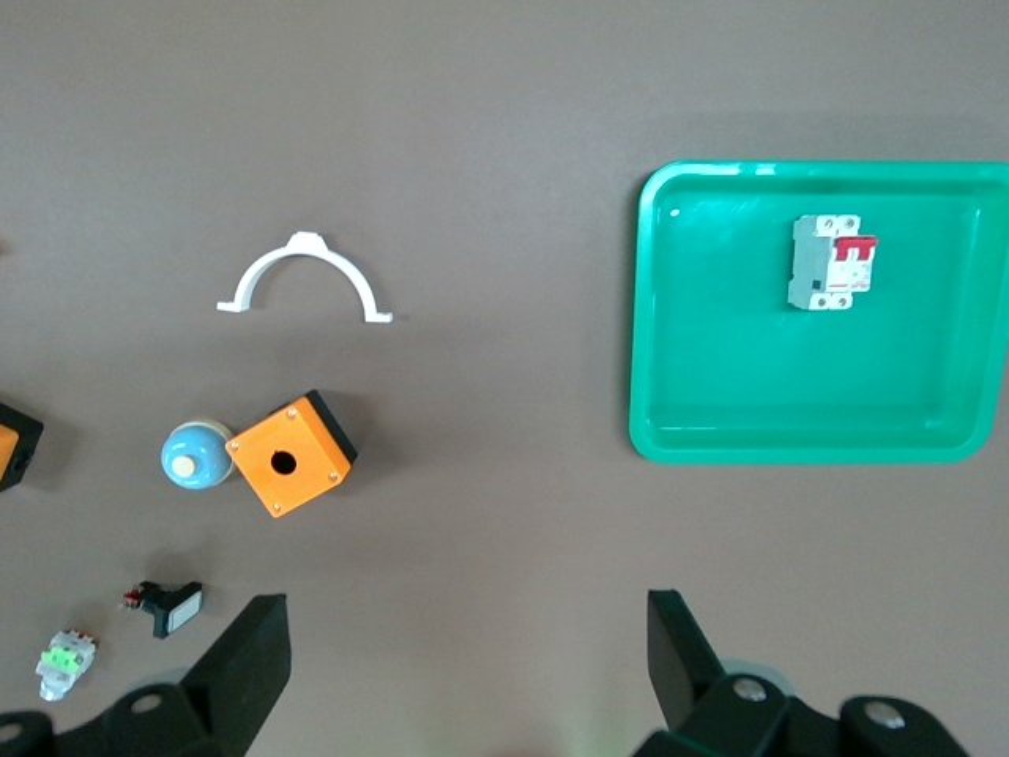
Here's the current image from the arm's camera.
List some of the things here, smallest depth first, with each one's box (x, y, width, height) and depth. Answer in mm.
- white circuit breaker: [788, 214, 90, 97]; 477 mm
- orange black box: [225, 391, 131, 126]; 513 mm
- white plastic arch: [218, 232, 175, 91]; 523 mm
- blue round push button: [161, 421, 72, 69]; 539 mm
- black limit switch: [0, 404, 44, 88]; 544 mm
- green plastic tray: [629, 161, 380, 303]; 565 mm
- black limit switch: [121, 582, 82, 57]; 570 mm

